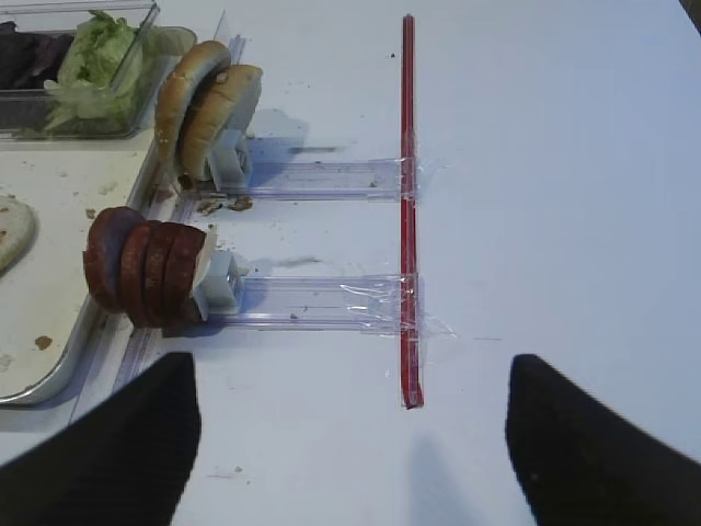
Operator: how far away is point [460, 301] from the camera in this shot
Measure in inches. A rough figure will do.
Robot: 12 in
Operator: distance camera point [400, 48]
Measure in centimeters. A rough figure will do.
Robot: 47 cm
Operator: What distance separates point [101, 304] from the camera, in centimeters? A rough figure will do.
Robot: 28 cm
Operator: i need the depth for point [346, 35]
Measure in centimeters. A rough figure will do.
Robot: 48 cm
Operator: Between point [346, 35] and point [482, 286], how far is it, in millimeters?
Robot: 284 mm
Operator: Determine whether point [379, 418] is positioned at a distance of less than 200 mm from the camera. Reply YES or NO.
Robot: NO
